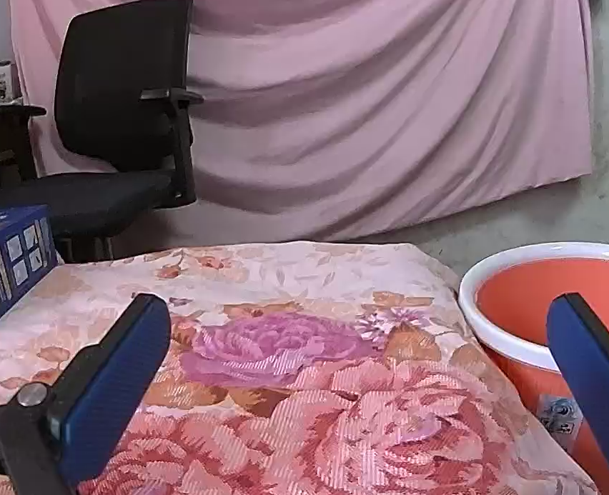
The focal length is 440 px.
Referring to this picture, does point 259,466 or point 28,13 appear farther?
point 28,13

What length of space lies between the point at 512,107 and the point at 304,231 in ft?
2.34

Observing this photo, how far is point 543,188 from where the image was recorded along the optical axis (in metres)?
1.27

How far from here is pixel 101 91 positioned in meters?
1.08

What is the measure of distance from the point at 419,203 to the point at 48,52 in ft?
4.09

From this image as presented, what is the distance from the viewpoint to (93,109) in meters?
1.09

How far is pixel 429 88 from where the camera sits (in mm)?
1153

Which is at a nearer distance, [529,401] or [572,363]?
[572,363]

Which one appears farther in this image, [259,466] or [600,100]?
[600,100]

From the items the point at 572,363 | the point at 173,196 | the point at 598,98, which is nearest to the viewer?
the point at 572,363

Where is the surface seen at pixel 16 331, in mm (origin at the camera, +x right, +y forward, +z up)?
(-244, 311, -80)

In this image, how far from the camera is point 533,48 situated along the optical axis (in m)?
1.06

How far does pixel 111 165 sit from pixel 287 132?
538mm

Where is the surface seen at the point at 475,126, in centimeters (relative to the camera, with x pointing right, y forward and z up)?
(49.1, 115.8, 34.2)

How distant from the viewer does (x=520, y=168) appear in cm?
121.0

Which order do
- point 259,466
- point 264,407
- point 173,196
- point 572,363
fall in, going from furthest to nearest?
point 173,196, point 264,407, point 259,466, point 572,363

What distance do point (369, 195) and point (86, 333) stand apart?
3.298 ft

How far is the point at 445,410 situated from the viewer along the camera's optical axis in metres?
0.23

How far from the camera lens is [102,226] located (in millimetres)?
769

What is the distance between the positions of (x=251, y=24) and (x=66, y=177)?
672mm

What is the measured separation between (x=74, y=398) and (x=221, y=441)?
14.8 cm

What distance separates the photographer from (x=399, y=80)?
1.16 m

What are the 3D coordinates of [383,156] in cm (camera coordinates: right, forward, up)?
(22.2, 120.7, 25.5)
